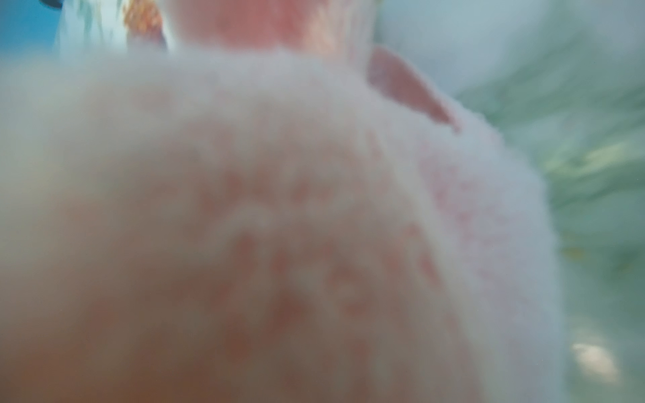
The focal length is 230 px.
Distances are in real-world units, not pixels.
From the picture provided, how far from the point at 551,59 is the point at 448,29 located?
1.10 inches

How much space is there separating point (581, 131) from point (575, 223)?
2.3 centimetres

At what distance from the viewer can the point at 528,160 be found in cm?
6.3

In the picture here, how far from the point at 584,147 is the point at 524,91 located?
20mm

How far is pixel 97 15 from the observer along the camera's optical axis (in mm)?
184

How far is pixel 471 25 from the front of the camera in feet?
0.216

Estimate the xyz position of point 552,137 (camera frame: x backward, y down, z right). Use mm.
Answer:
(-60, -15, 59)

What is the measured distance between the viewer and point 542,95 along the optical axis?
6.0cm

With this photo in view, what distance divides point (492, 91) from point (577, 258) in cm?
5.1

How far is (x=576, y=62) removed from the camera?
0.056 meters

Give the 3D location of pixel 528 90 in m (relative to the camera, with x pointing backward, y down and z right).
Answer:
(-0.061, -0.027, 0.054)

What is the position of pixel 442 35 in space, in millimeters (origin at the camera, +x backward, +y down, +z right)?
(-70, -47, 35)

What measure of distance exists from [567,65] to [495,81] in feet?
0.048

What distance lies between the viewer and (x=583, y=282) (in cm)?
6.5

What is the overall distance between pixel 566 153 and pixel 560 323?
0.042 m

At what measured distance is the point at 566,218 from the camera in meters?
0.063

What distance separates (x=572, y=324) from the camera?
0.063 metres

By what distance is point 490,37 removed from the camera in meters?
0.064
